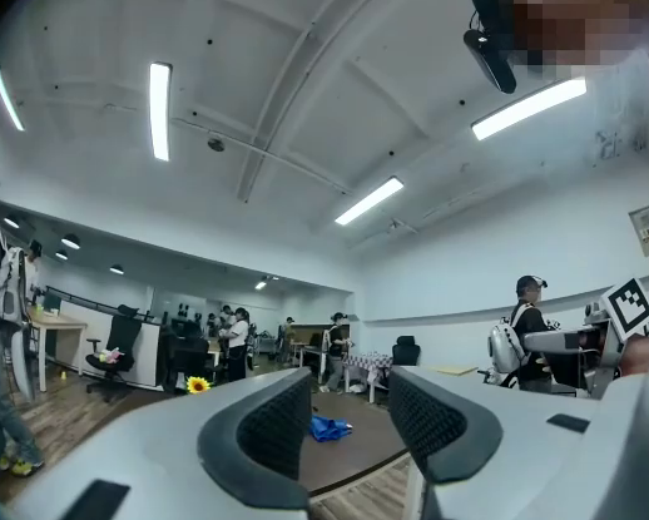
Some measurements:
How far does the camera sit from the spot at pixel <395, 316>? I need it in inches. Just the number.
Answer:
125.4
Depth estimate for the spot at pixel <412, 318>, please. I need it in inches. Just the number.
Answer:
115.6
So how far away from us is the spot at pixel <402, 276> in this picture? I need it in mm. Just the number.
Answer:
3257
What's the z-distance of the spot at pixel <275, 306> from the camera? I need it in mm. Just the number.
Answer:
5471
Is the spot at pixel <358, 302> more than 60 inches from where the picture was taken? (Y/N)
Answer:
Y
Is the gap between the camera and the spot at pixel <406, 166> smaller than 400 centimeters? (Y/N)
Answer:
Y
